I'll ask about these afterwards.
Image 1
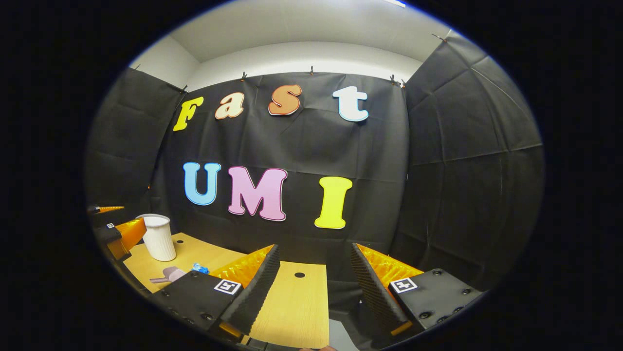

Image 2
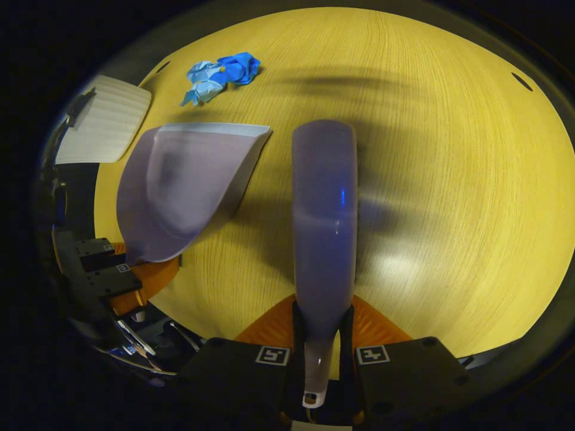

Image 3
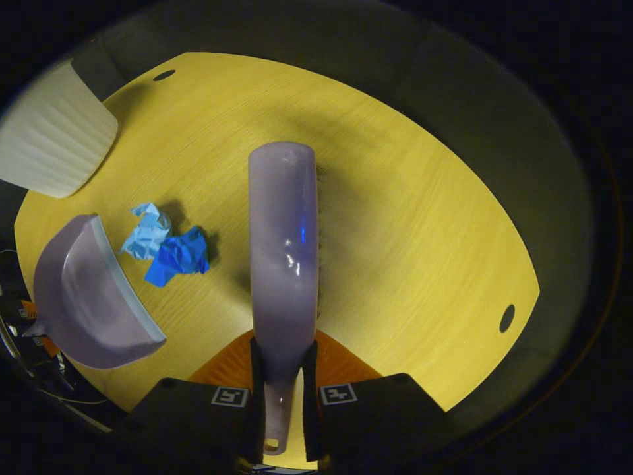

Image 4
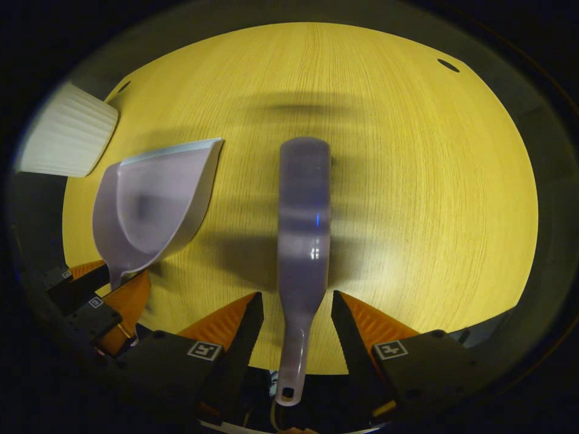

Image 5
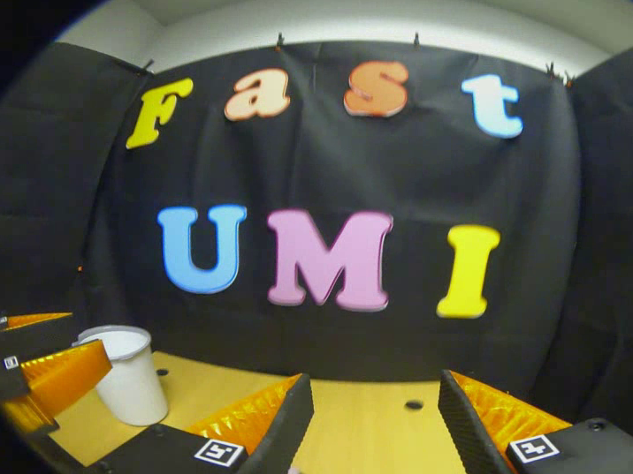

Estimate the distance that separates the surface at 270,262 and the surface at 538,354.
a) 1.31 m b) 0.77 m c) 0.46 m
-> b
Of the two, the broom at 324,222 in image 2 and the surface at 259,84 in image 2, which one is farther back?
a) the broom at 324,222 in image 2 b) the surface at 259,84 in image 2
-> b
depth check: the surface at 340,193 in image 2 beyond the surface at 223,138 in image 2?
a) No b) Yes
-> a
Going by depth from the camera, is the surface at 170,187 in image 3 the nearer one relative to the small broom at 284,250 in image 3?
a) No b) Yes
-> a
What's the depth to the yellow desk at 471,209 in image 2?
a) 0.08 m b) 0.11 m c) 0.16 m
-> b
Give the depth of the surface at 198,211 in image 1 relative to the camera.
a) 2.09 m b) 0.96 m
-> b
